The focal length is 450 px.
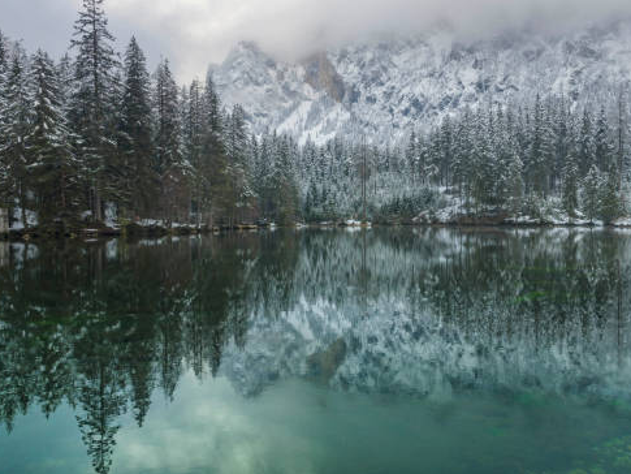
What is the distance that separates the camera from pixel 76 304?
544 inches

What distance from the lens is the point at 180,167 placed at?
4966 cm

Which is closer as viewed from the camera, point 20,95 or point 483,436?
point 483,436

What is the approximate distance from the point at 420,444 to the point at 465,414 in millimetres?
1231

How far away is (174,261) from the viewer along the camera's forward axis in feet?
81.0

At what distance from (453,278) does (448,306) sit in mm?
5942

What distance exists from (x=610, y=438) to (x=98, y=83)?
44.8 m

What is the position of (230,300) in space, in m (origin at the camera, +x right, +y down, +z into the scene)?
(-2.78, 2.08, 15.10)

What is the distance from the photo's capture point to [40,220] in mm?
40075

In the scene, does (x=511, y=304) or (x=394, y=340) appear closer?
(x=394, y=340)

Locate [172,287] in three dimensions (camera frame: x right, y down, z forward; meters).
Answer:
(-5.27, 1.85, 16.95)

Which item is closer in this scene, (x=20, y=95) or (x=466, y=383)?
(x=466, y=383)

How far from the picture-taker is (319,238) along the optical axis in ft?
167

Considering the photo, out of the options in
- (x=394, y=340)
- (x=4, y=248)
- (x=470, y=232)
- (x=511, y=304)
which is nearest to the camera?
(x=394, y=340)

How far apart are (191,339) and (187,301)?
422cm

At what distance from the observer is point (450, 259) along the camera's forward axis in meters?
27.0

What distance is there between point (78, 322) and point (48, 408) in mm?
5039

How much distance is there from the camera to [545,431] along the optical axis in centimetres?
621

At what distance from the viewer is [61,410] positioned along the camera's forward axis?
277 inches

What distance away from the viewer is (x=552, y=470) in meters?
5.25

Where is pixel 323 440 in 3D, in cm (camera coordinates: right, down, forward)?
(11, 277, 620)

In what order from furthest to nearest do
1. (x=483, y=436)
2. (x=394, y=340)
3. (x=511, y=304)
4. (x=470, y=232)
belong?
1. (x=470, y=232)
2. (x=511, y=304)
3. (x=394, y=340)
4. (x=483, y=436)

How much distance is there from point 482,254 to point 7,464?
28.3 meters
